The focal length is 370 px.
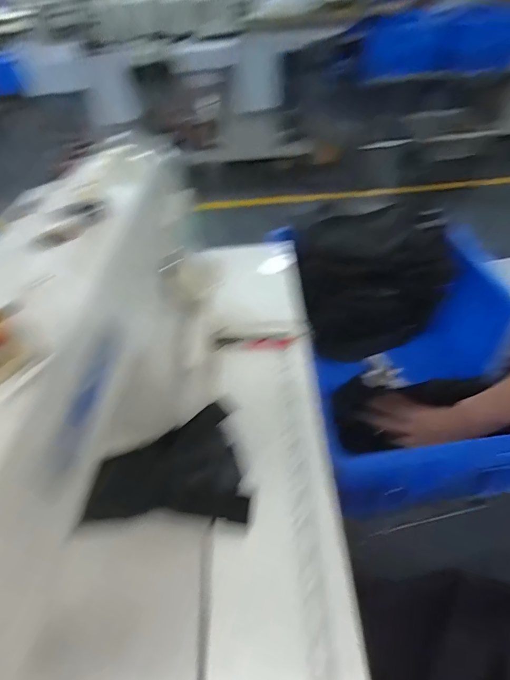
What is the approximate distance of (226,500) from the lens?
337 mm

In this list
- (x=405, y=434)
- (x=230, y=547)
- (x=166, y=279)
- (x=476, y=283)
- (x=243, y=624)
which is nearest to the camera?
(x=243, y=624)

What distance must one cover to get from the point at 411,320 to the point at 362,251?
188mm

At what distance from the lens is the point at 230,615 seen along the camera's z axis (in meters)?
0.283

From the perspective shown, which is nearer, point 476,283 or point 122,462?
point 122,462

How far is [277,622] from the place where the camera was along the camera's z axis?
279 millimetres

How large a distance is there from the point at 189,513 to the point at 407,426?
1.210 feet

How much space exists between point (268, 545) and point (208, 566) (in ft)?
0.171

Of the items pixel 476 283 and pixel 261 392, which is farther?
pixel 476 283

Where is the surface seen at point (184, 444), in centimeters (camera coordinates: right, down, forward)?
(-7.2, 10.6, 38.1)

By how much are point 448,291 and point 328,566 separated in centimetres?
57.0

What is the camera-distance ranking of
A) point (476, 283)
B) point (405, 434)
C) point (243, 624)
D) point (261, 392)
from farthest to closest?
point (476, 283) > point (405, 434) > point (261, 392) > point (243, 624)

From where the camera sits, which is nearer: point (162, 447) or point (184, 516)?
point (184, 516)

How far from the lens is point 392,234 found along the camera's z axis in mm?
664

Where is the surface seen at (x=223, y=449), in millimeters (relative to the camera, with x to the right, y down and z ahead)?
(-32, 108, 370)

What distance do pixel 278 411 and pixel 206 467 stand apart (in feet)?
0.320

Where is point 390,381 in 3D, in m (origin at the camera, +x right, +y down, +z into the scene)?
(0.261, 0.081, 0.719)

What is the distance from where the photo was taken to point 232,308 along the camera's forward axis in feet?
1.659

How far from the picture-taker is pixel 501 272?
38.78 inches

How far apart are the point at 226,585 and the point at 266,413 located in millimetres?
163

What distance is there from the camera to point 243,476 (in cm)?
35.2

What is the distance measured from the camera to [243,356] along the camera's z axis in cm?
46.5

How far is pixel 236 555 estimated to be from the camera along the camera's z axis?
30.9 centimetres
